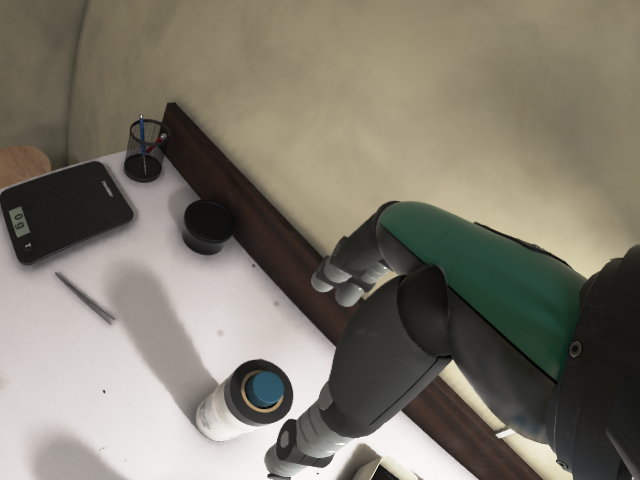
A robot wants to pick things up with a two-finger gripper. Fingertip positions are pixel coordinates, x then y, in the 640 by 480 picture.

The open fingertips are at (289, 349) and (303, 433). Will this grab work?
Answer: No

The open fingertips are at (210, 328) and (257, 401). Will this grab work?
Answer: No

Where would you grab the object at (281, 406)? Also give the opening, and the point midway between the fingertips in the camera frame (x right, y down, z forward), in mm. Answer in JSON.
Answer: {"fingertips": [[232, 359], [283, 430]], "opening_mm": 84, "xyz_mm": [-59, 145, 272]}

